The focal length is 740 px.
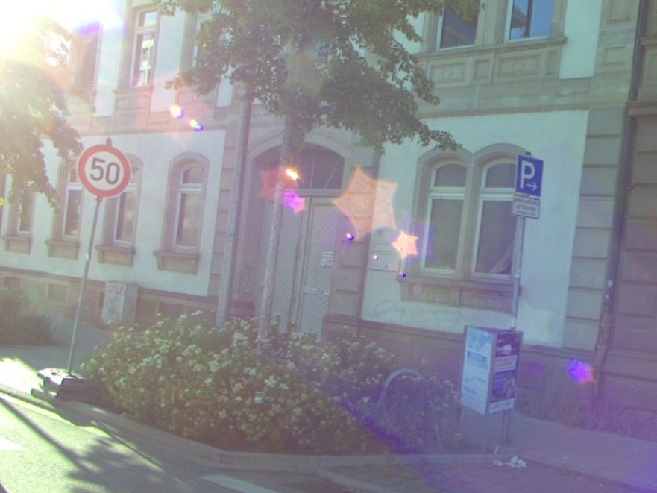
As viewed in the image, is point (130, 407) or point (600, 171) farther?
point (600, 171)

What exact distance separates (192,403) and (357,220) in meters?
6.47

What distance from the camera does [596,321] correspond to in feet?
32.3

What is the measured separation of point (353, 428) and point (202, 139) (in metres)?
10.8

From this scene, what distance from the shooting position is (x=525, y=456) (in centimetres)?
752

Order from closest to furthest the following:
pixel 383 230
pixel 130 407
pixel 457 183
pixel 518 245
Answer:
1. pixel 130 407
2. pixel 518 245
3. pixel 457 183
4. pixel 383 230

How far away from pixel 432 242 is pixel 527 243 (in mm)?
2003

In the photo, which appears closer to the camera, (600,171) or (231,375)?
(231,375)

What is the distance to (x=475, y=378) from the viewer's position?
26.4 feet

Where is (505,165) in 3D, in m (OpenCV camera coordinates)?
(2.82, -1.25, 11.56)

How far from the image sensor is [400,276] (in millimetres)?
12544

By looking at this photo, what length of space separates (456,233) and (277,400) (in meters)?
5.81

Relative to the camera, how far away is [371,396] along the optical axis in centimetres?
744

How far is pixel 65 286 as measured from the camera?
1995 centimetres

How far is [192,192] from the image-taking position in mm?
17133

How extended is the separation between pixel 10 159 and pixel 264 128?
14.9 ft

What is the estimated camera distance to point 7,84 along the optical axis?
566 inches

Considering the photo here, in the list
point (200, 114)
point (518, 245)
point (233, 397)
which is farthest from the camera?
point (200, 114)

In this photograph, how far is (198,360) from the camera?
7657 millimetres

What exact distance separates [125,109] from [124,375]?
38.9ft

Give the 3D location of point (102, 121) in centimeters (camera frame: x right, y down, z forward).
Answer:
(-535, -286, 1953)

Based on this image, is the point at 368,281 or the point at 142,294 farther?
the point at 142,294

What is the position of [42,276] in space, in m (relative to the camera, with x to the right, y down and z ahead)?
(-7.28, 0.82, 20.80)
